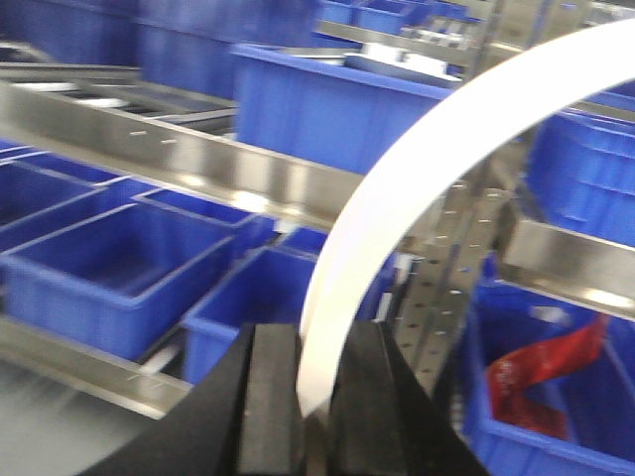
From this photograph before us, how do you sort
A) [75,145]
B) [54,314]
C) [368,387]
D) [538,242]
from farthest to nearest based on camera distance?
[54,314], [75,145], [538,242], [368,387]

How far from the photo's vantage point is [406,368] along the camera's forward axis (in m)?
0.096

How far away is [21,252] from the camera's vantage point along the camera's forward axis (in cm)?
119.7

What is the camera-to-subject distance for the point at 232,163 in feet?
2.678

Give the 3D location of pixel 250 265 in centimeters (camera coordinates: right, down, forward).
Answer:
(-14.3, 13.2, 132.9)

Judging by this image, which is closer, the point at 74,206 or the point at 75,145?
the point at 75,145

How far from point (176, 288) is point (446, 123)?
1196 millimetres

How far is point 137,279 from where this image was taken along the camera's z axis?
1.489 m

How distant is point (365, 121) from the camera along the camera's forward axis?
0.780 m

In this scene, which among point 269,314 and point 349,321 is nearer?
point 349,321

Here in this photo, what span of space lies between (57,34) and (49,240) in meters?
0.502

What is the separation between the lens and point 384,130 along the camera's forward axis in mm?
778

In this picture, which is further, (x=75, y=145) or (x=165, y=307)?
(x=165, y=307)

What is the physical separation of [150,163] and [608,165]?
71.8cm

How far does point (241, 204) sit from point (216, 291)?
1.273 ft

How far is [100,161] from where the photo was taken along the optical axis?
86.3 centimetres

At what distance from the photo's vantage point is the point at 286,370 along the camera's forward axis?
0.313ft

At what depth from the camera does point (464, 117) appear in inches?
3.54

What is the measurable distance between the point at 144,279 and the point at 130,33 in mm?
719

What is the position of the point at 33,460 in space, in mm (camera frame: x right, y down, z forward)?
(-701, 635, 1326)

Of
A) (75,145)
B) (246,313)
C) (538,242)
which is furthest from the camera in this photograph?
(246,313)

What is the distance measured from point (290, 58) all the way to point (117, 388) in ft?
2.615

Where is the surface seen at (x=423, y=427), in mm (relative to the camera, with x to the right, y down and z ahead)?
(18, 32, 77)
